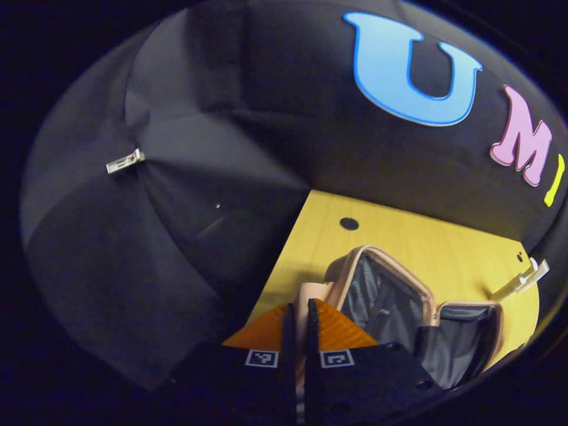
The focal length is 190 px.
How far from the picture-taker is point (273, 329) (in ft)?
0.287

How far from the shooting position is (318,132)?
412mm

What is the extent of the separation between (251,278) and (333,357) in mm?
675

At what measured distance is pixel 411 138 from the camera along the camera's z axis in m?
0.331

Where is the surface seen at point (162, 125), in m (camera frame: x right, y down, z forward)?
(-0.296, -0.232, 0.337)

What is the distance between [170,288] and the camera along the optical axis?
41.2cm

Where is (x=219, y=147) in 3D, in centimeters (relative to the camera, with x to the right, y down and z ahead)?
(-16.7, -18.6, 44.0)

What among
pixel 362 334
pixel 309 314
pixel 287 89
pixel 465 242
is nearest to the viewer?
pixel 362 334

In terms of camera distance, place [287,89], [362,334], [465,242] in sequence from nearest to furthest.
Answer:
[362,334], [287,89], [465,242]

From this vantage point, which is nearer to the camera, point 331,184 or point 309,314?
point 309,314

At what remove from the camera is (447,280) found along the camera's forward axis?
1.093ft

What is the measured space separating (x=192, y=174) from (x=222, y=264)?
332 millimetres

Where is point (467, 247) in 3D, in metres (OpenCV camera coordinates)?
(0.611, 0.128, 0.407)

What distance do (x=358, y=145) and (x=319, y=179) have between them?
0.178 metres

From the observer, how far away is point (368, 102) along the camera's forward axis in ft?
1.004

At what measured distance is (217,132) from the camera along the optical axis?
0.420 meters

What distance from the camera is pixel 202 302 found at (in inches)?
19.37

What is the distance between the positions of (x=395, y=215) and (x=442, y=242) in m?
0.195

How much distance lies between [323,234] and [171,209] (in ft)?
1.319

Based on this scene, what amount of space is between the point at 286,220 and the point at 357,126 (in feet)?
1.451

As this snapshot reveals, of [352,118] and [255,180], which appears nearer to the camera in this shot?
[352,118]

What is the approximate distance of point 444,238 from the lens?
45.1 centimetres

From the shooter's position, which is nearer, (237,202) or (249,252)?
(237,202)
